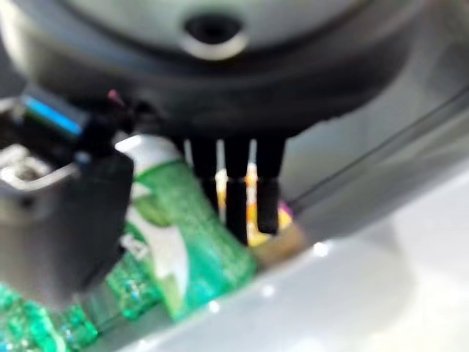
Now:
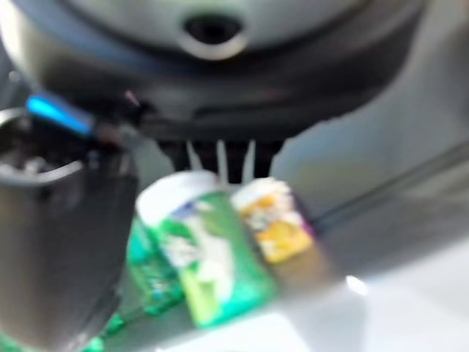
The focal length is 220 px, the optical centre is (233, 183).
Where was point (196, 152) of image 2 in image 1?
on the gripper
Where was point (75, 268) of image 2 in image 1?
on the gripper
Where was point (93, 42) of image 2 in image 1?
on the gripper
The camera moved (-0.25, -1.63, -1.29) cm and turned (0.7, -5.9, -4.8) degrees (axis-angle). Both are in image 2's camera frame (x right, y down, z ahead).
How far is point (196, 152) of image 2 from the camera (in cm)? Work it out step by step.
Match in image 1: it moves with the camera, so can't triangulate
Depth by eye ≈ 11.2 cm
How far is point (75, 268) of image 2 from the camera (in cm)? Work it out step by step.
Match in image 1: it moves with the camera, so can't triangulate
Depth by eye ≈ 6.2 cm
